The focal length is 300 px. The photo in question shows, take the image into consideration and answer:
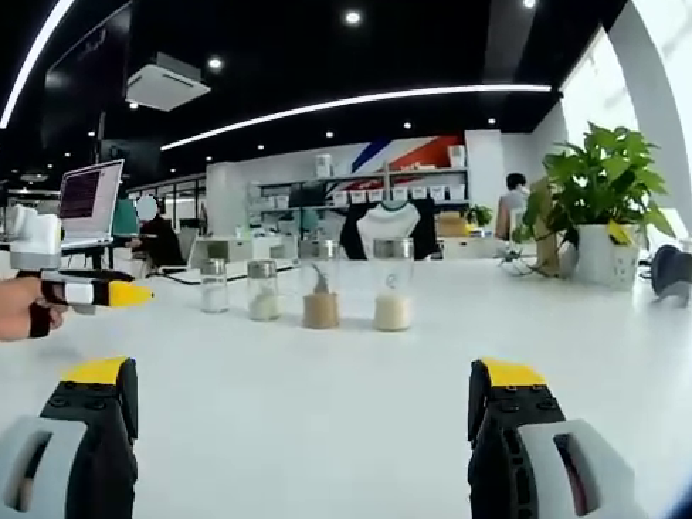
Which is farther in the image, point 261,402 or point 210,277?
point 210,277

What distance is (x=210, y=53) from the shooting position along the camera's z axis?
8.227ft

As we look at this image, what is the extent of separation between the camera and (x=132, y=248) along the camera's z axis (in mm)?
1939

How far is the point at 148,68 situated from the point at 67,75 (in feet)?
7.058

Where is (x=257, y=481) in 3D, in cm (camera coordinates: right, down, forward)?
(-4.3, 12.7, 12.9)

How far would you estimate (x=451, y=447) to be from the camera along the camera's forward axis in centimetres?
15.7

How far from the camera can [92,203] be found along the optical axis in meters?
0.645

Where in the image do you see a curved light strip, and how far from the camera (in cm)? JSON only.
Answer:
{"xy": [349, 101], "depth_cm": 361.0}

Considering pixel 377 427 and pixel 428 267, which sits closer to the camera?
pixel 377 427

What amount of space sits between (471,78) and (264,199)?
4.307m

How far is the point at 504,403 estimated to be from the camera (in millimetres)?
79

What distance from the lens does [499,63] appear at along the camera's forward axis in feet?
9.286

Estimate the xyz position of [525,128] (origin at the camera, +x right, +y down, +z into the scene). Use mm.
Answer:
(3234, -2144, 4189)

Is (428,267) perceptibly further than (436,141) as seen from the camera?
No

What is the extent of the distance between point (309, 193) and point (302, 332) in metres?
3.699

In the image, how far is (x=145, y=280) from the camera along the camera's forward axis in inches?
28.01

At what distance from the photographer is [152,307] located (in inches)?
18.22

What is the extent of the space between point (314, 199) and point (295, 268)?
302.1cm

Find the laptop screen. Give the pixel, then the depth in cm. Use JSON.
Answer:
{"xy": [90, 197], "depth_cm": 64.8}
